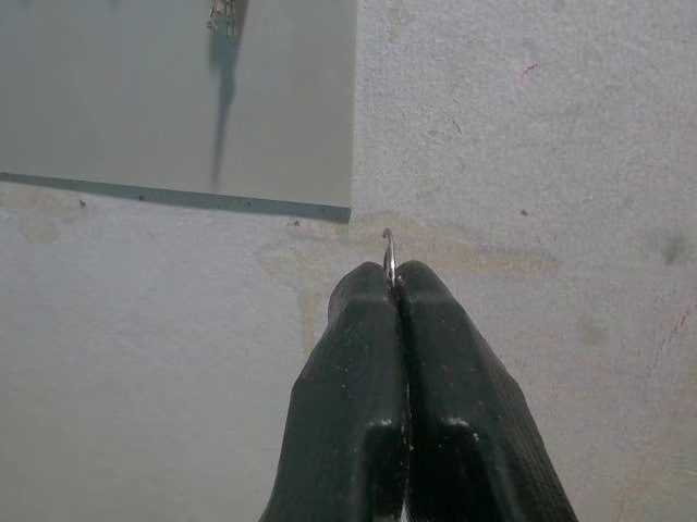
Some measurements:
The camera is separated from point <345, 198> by 0.26 m.
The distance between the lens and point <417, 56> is 0.22 m.
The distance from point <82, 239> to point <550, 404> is 0.34 m.
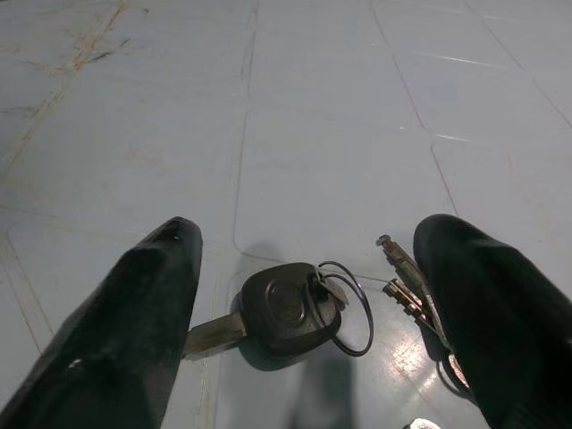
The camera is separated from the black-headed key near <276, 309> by 0.13 m.
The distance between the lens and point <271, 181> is 0.19 m.
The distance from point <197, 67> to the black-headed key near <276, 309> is 0.19 m.
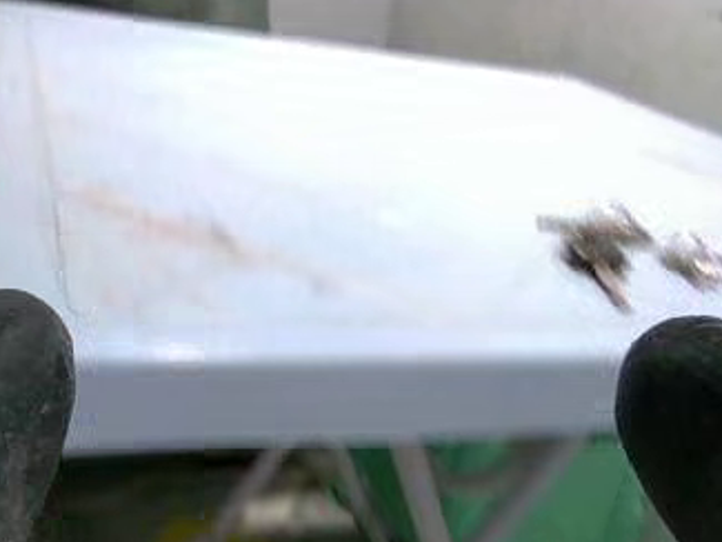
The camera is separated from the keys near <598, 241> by 0.55 m.
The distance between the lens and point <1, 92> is 0.63 m.
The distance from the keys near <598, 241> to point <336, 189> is 0.16 m.
